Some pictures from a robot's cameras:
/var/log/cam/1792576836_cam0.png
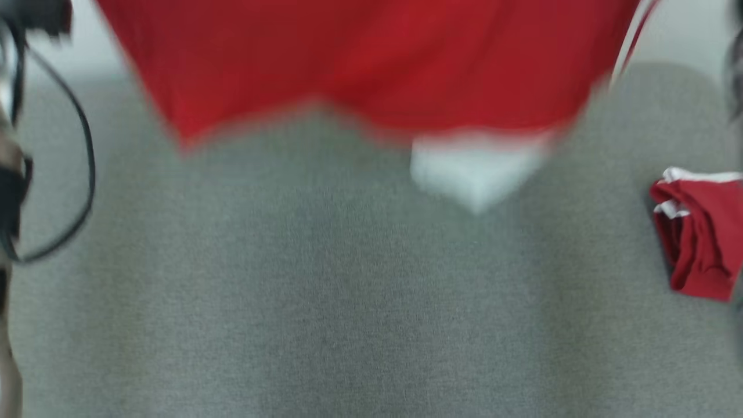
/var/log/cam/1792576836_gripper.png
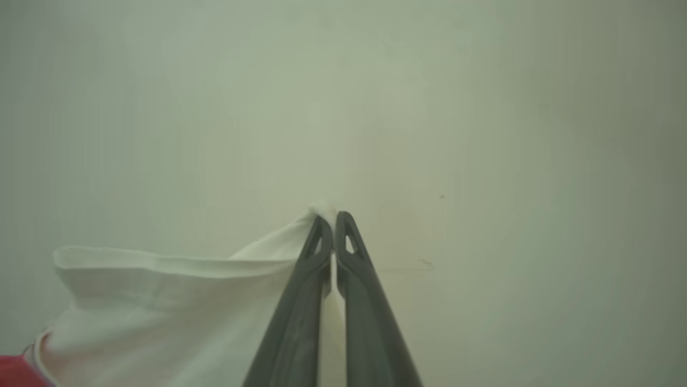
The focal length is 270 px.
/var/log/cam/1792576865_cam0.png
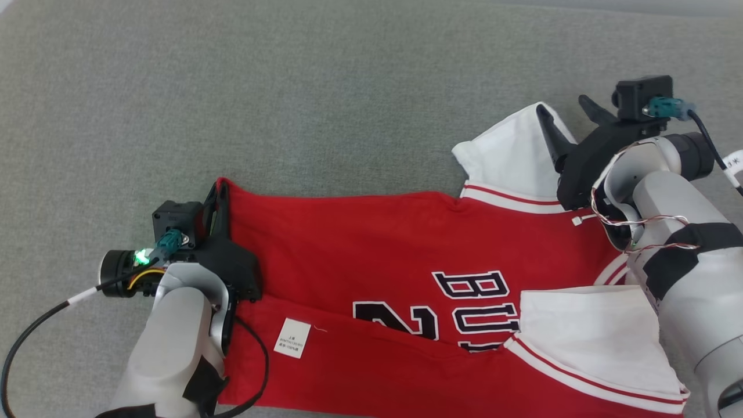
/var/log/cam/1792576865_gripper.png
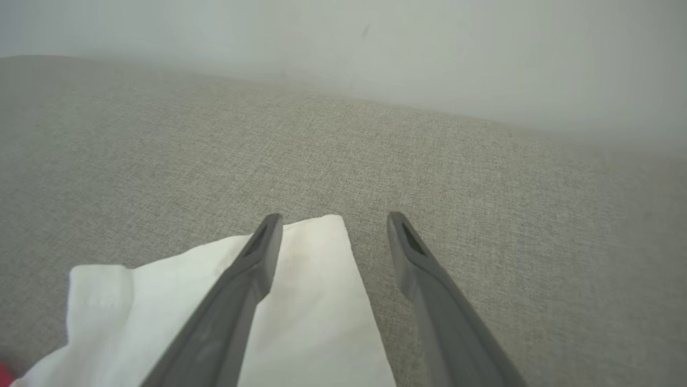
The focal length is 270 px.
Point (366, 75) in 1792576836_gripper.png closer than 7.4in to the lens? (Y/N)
N

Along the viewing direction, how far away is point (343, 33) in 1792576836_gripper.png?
I'd estimate 17.5in.

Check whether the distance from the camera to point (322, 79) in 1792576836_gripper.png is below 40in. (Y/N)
Y

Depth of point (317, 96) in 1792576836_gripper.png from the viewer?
It's 17.3in away.

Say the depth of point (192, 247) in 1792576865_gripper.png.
It's roughly 5.1in from the lens.

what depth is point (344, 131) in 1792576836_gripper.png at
It's about 17.2in away.

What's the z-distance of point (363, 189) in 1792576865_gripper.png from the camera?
About 5.6in from the camera.

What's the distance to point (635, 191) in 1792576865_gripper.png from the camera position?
Somewhere near 5.3in.

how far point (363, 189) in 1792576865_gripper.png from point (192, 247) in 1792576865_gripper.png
About 3.6in apart.

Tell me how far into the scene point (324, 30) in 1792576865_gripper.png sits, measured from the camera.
Estimated at 12.2in.

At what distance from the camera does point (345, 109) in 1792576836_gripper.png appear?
I'd say 17.2in.

